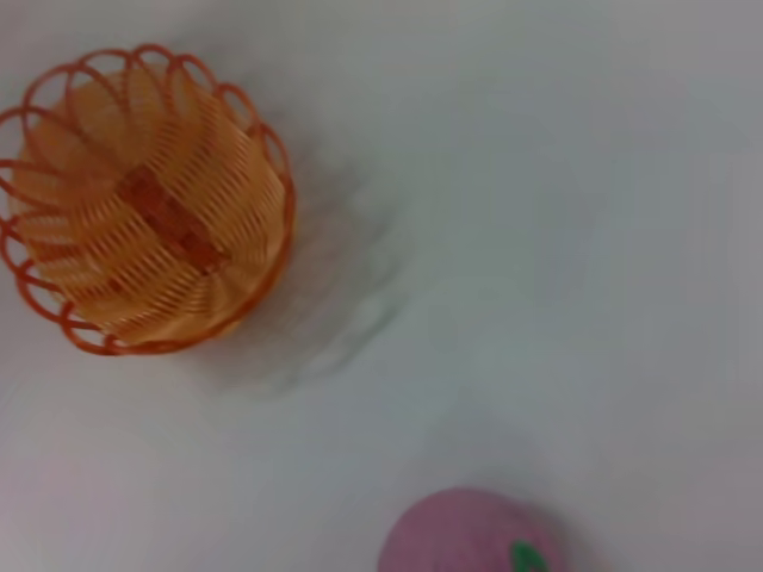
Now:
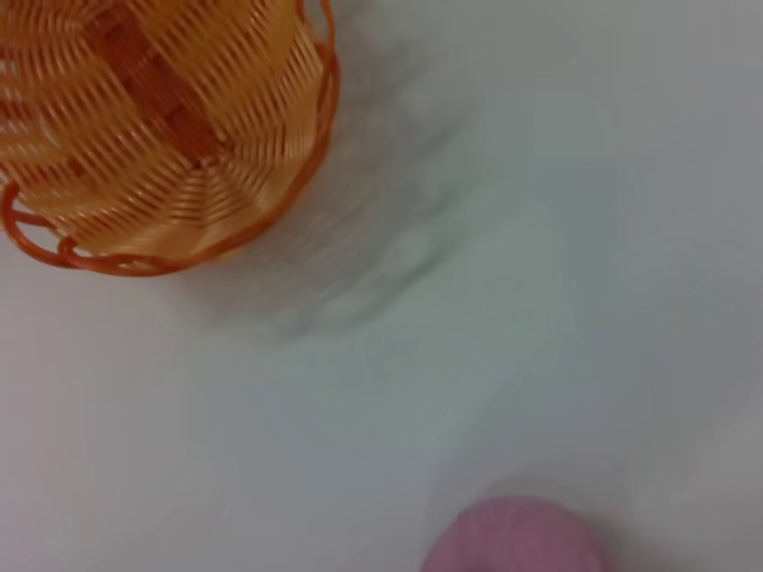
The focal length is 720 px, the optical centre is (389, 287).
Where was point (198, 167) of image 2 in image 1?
[205, 274]
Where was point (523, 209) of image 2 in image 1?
[450, 270]
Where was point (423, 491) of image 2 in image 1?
[395, 494]
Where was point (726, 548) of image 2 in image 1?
[630, 505]
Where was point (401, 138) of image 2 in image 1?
[354, 231]
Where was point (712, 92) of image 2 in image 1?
[579, 164]
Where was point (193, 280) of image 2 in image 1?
[209, 359]
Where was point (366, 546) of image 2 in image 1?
[355, 543]
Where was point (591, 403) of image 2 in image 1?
[515, 408]
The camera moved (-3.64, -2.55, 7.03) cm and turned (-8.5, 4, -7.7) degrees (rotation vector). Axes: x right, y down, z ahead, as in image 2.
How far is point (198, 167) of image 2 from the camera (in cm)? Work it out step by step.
In image 1: (205, 274)
Lens distortion: small
Corrected for the turn = (205, 274) rotated by (8.5, -4, 7.7) degrees = (158, 136)
Disparity in x = 158 − 198 = -40 px
Pixels from centre = 158 − 389 = -231 px
Depth = (focal length × move right − pixels from centre × move ahead) ÷ disparity = (720 × (-3.64) − (-231) × 7.03) ÷ (-40) = (-2620.8 − (-1623.93)) ÷ (-40) = -996.87 ÷ (-40) = 24.9 cm
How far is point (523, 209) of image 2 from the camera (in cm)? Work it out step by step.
In image 1: (450, 270)
Lens distortion: small
Corrected for the turn = (450, 270) rotated by (8.5, -4, 7.7) degrees = (409, 168)
Disparity in x = 409 − 523 = -114 px
Pixels from centre = 409 − 389 = 20 px
Depth = (focal length × move right − pixels from centre × move ahead) ÷ disparity = (720 × (-3.64) − 20 × 7.03) ÷ (-114) = (-2620.8 − 140.6) ÷ (-114) = -2761.4 ÷ (-114) = 24.2 cm
